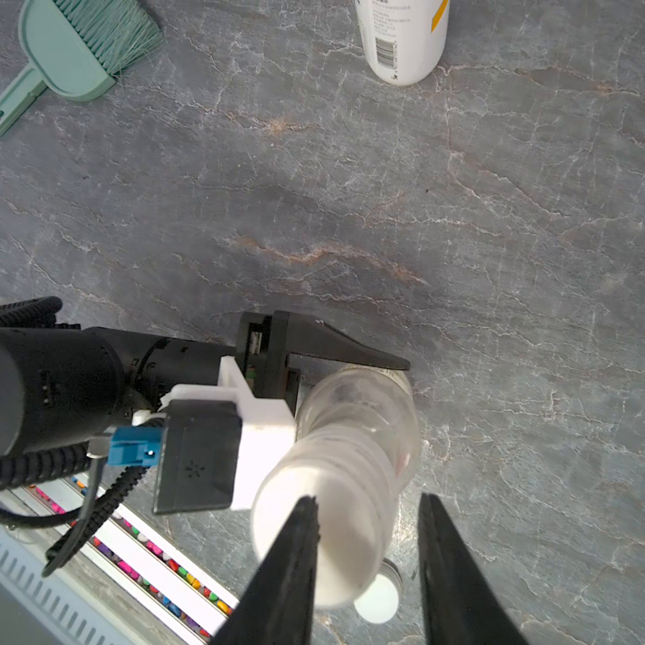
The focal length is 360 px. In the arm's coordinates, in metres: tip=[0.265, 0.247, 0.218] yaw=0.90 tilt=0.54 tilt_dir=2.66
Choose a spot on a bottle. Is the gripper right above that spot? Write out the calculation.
Bottle: pixel (403, 28)
Spot straight below the gripper: (371, 502)
Error right in the picture ~ 0.007 m
Error up in the picture ~ 0.238 m
Picture right, in the arm's axes = (cos(yaw), sin(yaw)) = (cos(0.90), sin(0.90)) = (0.622, 0.783)
Picture up, in the arm's axes = (-sin(yaw), cos(yaw)) = (-0.783, 0.622)
Move = error right * picture right + error up * picture up = 0.007 * (0.622, 0.783) + 0.238 * (-0.783, 0.622) = (-0.182, 0.154) m
Goal = tip + move = (0.265, 0.247) + (-0.182, 0.154) = (0.083, 0.401) m
Distance to move = sqrt((-0.182)**2 + 0.154**2) = 0.238 m
Lined up (within 0.02 m)? 0.238 >= 0.02, so no
